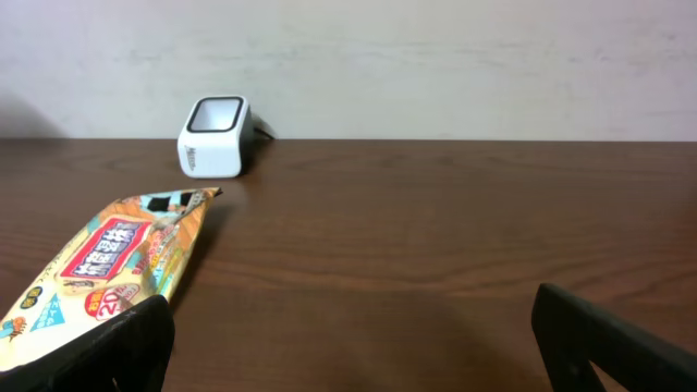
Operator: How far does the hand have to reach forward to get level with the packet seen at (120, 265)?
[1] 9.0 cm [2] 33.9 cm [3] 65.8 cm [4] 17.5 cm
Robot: 4
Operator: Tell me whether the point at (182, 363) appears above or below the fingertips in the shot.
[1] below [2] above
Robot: 1
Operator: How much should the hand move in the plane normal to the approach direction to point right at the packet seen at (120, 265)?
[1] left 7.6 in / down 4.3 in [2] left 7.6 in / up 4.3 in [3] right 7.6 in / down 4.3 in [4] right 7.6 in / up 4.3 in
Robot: 1
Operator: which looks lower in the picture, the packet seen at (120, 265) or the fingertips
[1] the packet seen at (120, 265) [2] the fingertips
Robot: 2
